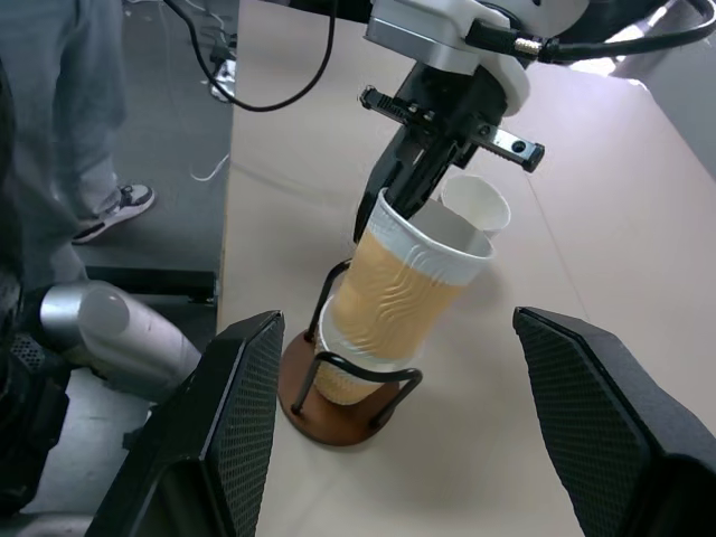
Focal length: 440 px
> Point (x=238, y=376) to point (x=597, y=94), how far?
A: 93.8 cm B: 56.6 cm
A: 93.8 cm
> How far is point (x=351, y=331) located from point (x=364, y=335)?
0.9 cm
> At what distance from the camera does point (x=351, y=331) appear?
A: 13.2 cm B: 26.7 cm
B: 26.7 cm
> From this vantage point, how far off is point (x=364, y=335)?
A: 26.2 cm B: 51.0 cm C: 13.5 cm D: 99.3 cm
A: 26.2 cm
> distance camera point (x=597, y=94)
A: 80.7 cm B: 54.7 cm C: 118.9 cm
A: 80.7 cm
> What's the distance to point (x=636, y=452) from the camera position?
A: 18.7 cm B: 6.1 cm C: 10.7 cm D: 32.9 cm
B: 6.1 cm
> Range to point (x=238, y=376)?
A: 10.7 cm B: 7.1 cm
B: 7.1 cm
